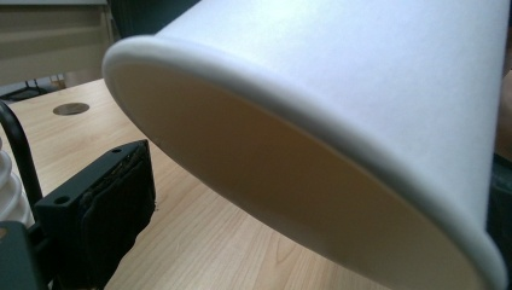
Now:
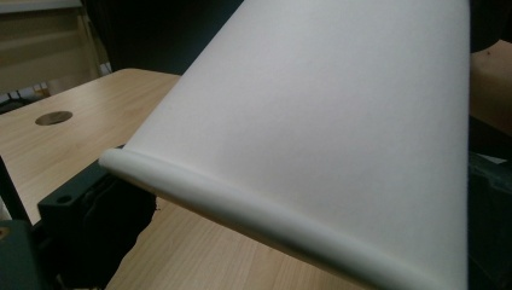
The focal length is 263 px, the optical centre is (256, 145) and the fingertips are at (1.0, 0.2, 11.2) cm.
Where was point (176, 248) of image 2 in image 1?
[182, 251]
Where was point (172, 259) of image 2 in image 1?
[177, 262]
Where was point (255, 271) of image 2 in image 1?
[261, 282]
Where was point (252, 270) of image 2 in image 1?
[259, 280]
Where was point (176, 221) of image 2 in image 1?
[184, 224]
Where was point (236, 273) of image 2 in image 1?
[241, 283]
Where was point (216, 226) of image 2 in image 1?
[224, 233]
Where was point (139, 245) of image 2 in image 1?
[142, 246]
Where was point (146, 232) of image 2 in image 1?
[150, 234]
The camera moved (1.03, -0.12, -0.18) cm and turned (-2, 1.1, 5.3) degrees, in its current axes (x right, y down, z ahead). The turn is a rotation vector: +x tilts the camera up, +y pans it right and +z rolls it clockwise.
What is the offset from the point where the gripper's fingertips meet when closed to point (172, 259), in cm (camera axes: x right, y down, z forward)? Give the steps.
Same point in image 1: (177, 262)
Lens distortion: small, but there's too little parallax to triangulate reliably
Depth ≈ 21.2 cm
Right of the camera = (x - centre x) × depth / focal length = (172 - 256) × 21.2 / 263 = -6.8 cm
Down from the camera = (y - centre y) × depth / focal length = (259 - 145) × 21.2 / 263 = 9.2 cm
Offset = (right, down, depth) - fingertips = (-6.8, 9.2, 21.2) - (1.0, 0.2, 11.2) = (-7.8, 9.0, 10.0) cm
Between the fingers? no
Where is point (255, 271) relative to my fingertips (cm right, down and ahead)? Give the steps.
Same point in image 1: (261, 282)
Lens distortion: small
With the camera's turn undone = (261, 282) rotated by (2, -1.1, -5.3) degrees = (268, 270)
Shift in x = 268 - 255 = 13 px
Pixels from centre = 268 - 256 = 12 px
Depth = (focal length × move right - pixels from centre × move ahead) / shift = (263 × 1.03 - 12 × (-0.18)) / 13 = (270.89 - (-2.16)) / 13 = 273.05 / 13 = 21.0 cm
Right of the camera = (x - centre x) × depth / focal length = (255 - 256) × 21.0 / 263 = -0.1 cm
Down from the camera = (y - centre y) × depth / focal length = (271 - 145) × 21.0 / 263 = 10.1 cm
Offset = (right, down, depth) - fingertips = (-0.1, 10.1, 21.0) - (1.0, 0.2, 11.2) = (-1.1, 9.9, 9.8) cm
Between the fingers? no
